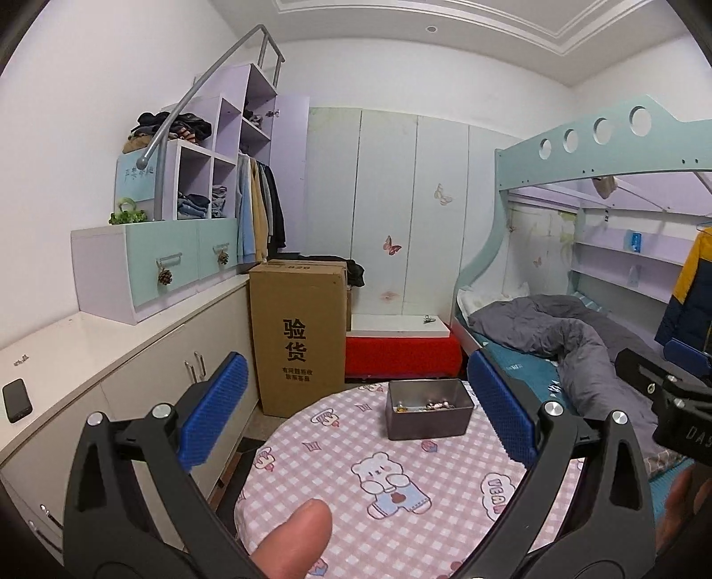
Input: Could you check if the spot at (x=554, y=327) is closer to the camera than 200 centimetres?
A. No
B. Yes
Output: B
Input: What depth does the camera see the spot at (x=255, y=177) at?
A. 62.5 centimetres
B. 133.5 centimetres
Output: B
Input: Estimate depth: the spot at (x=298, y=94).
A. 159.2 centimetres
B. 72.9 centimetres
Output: A
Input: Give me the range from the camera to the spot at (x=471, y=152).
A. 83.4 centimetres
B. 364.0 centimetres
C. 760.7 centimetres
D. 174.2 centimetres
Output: D
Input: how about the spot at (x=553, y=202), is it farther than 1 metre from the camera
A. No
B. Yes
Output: B
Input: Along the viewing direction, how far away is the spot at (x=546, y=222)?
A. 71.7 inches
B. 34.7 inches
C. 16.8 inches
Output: A
